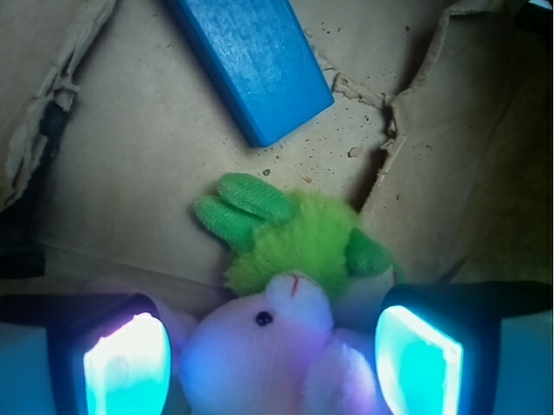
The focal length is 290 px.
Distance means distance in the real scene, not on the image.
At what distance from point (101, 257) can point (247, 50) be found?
7.9cm

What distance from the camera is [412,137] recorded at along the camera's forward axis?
0.384 feet

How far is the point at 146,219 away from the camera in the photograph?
0.306 feet

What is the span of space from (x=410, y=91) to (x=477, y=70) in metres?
0.041

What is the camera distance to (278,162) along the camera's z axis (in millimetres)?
105

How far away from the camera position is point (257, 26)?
0.266 ft

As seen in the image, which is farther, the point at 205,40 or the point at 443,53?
the point at 443,53

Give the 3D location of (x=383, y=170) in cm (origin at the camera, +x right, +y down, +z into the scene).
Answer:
(4.6, -1.6, 10.8)

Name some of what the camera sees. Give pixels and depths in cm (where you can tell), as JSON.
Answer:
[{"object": "pink bunny", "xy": [269, 351]}, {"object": "green plush toy", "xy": [295, 238], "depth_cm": 8.9}, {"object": "blue block", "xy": [251, 60], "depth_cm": 8.3}]

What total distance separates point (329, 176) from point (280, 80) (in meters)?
0.042

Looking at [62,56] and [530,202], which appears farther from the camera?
[530,202]

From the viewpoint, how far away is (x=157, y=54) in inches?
3.46

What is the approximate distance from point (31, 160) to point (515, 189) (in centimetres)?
17.9

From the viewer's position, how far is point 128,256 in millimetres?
93

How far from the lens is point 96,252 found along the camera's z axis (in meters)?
0.090

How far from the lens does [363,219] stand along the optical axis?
0.368ft

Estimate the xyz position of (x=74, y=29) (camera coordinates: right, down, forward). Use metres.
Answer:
(-0.051, -0.049, 0.071)
